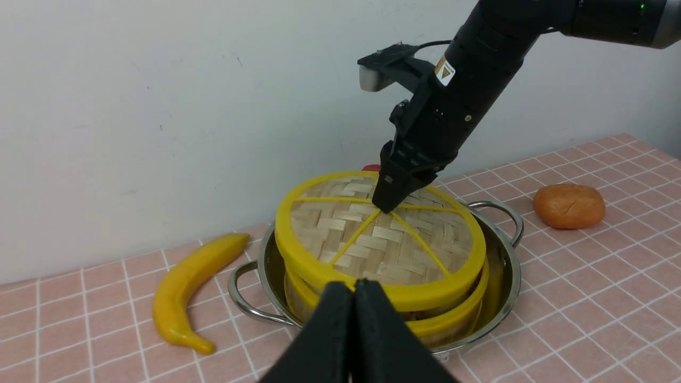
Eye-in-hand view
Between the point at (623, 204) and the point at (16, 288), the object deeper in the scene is the point at (623, 204).
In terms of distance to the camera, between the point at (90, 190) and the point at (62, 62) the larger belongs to the point at (90, 190).
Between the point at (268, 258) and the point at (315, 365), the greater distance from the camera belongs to the point at (268, 258).
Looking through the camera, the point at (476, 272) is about four hundred fifty-two millimetres away.
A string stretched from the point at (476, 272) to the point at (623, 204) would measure four hundred twenty-six millimetres.
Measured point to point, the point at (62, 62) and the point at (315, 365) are four hundred ninety-five millimetres apart.
